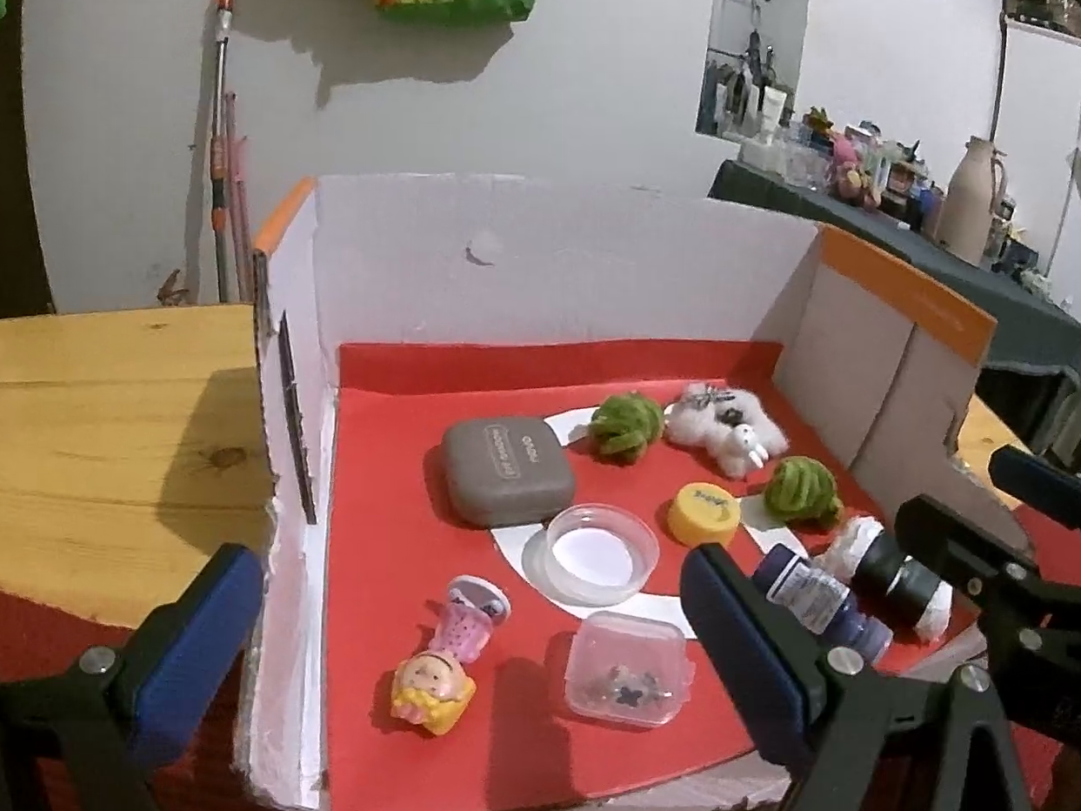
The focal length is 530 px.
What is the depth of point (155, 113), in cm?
98.3
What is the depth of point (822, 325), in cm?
25.9
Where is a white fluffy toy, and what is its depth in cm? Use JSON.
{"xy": [727, 420], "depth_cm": 24.7}
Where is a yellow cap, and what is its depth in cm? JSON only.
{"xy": [703, 515], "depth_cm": 19.3}
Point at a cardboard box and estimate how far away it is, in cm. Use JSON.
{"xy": [427, 259], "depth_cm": 23.6}
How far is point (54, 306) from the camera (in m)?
1.218
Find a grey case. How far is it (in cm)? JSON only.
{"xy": [510, 472], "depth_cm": 19.9}
